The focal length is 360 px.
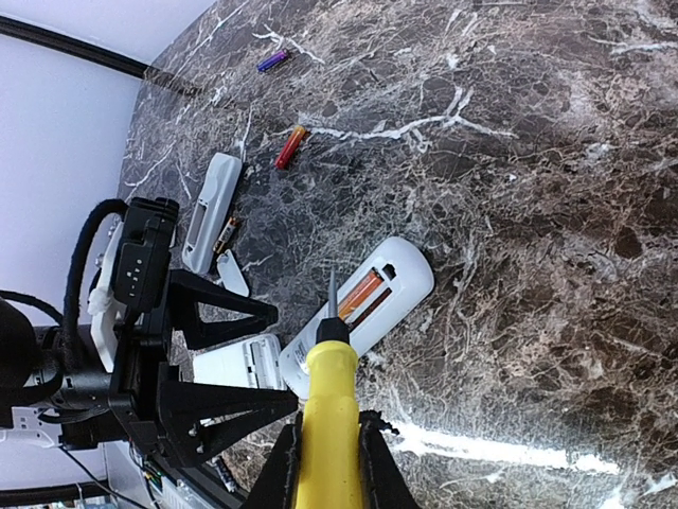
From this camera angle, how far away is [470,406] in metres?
0.19

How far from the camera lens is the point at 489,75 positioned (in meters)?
0.21

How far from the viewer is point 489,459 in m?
0.18

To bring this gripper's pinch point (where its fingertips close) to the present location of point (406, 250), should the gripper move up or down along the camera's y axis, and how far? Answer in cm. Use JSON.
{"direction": "up", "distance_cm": 5.5}

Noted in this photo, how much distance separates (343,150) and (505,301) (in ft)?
0.55

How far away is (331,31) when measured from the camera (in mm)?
310

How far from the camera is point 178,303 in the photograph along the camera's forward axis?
0.23m

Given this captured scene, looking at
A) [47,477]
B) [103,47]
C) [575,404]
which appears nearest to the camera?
[575,404]

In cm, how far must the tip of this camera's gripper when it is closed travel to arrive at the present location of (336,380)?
2.1

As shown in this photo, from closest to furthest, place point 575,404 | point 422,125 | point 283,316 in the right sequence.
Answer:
point 575,404, point 422,125, point 283,316

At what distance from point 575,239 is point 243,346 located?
10.50 inches

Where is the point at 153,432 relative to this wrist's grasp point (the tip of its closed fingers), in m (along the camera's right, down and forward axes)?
(-0.096, 0.044, 0.072)

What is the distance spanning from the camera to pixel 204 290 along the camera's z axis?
23.5 centimetres

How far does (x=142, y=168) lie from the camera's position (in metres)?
0.59

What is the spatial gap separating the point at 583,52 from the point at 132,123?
808 mm

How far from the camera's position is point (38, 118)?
1.888ft

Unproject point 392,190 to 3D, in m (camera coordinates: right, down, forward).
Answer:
(0.044, -0.045, 0.248)

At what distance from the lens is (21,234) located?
55.8 cm

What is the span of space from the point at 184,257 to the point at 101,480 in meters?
0.69

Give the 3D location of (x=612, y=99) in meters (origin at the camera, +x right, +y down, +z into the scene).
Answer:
(0.165, -0.091, 0.153)

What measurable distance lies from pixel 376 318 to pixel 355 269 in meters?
0.05

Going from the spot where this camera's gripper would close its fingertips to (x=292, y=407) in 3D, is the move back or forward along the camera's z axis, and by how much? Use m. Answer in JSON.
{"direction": "forward", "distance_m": 0.104}

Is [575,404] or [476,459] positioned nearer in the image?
[575,404]

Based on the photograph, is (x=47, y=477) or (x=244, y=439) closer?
(x=244, y=439)

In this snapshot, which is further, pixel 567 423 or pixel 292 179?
pixel 292 179

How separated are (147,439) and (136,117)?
0.73 metres

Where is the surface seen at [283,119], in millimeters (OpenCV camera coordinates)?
(-45, -132, 336)
